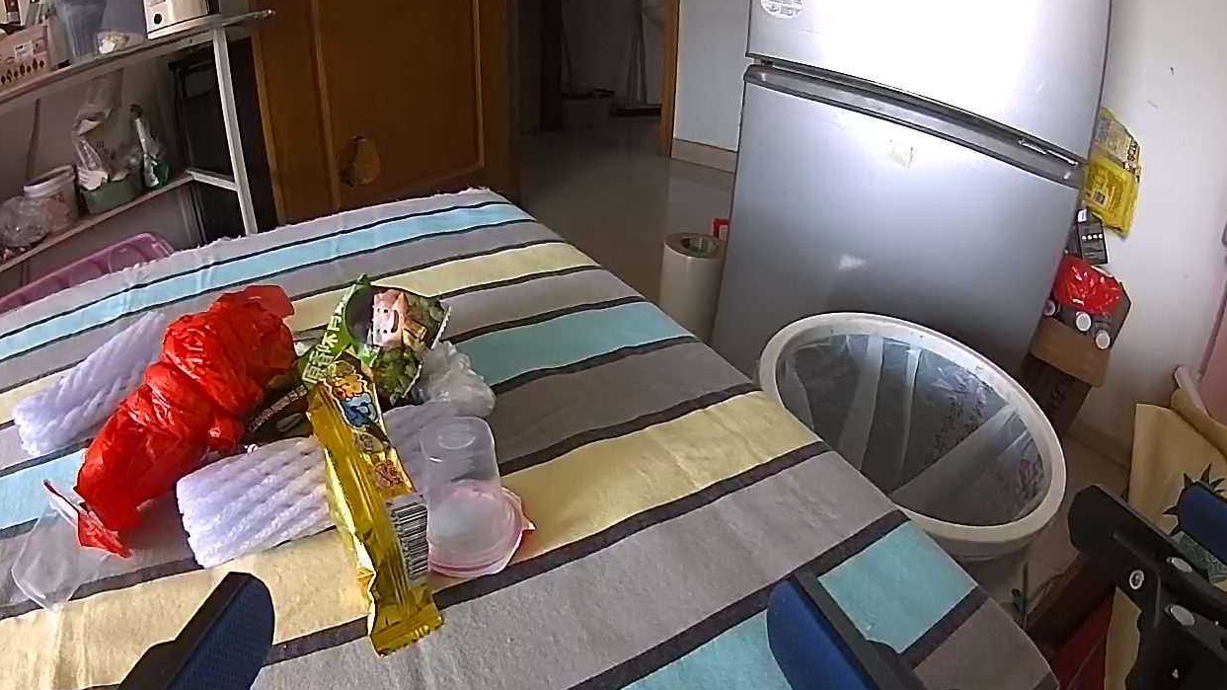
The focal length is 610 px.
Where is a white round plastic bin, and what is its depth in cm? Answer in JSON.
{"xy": [927, 418], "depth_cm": 43.8}
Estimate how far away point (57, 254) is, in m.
0.985
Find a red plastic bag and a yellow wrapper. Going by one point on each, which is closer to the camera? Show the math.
Red plastic bag: at (220, 359), depth ≈ 22.3 cm
Yellow wrapper: at (373, 502), depth ≈ 18.7 cm
Depths: 18.7 < 22.3
Answer: yellow wrapper
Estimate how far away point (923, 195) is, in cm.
60.1
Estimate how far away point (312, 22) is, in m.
1.058
